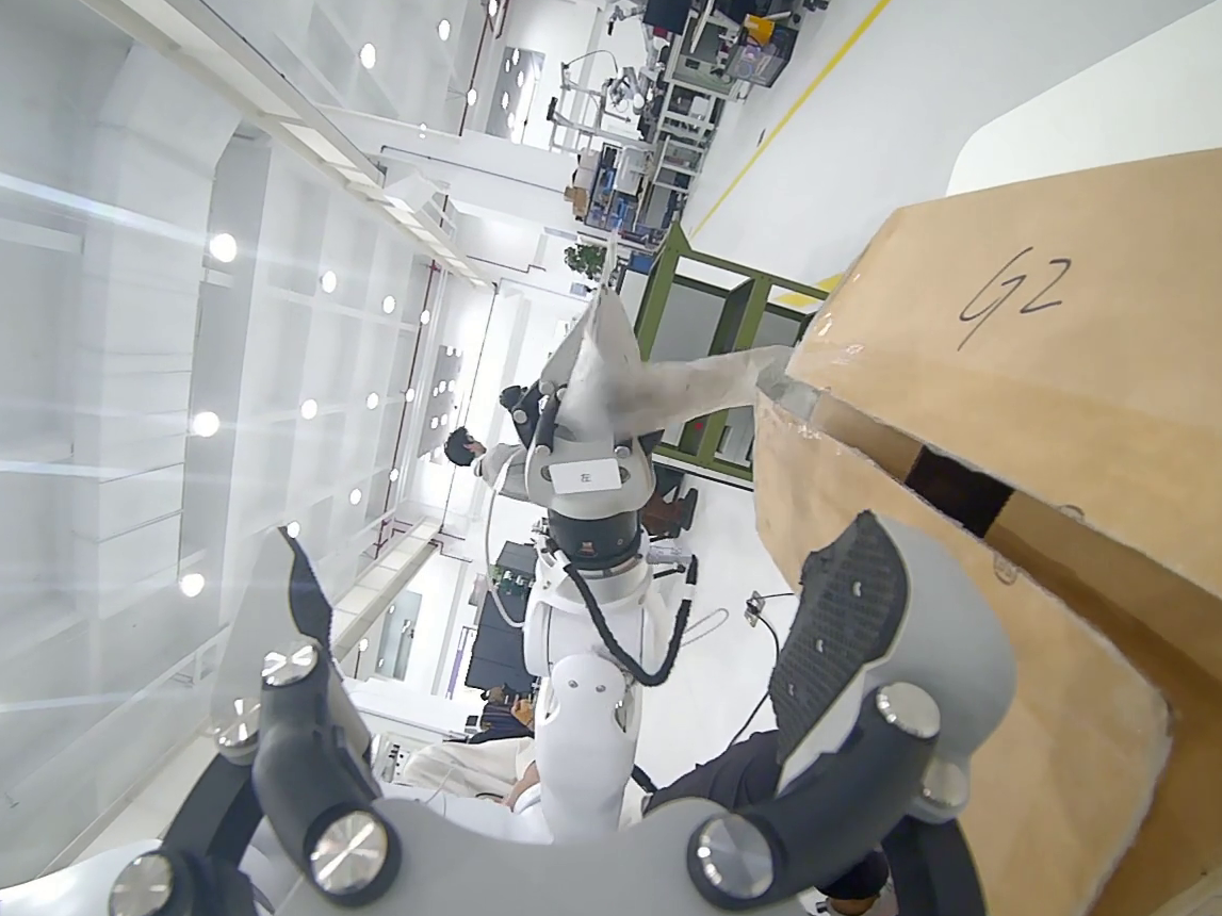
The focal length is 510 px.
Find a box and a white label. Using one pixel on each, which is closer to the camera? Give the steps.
Box: at (1040, 366), depth ≈ 16.7 cm
White label: at (586, 476), depth ≈ 29.0 cm
Comparison: 16.7 < 29.0
Answer: box
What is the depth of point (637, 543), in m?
0.318
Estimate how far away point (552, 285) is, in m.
6.080
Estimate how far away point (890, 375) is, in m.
0.250
